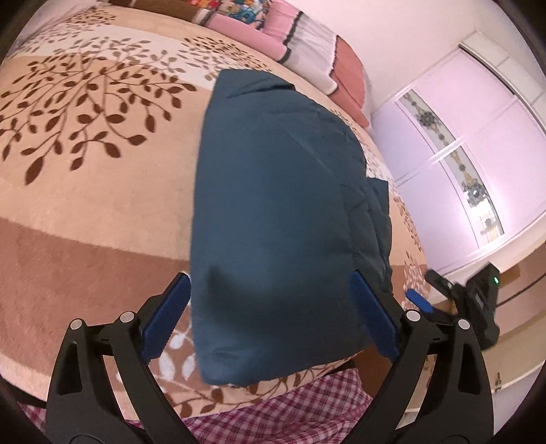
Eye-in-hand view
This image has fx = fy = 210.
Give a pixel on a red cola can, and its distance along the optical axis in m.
can't see any red cola can
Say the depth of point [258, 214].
about 0.143 metres
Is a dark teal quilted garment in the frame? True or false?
true
